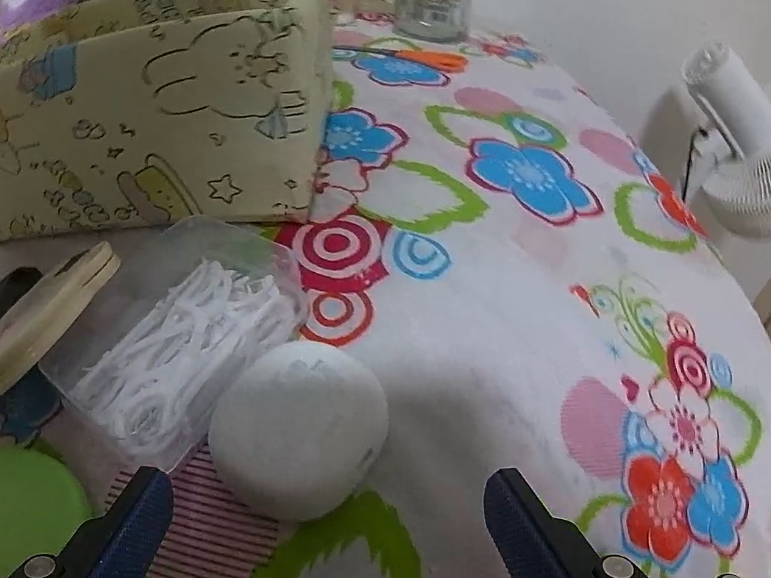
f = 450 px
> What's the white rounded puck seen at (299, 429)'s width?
approximately 0.052 m
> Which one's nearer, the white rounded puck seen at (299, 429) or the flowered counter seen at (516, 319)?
the white rounded puck
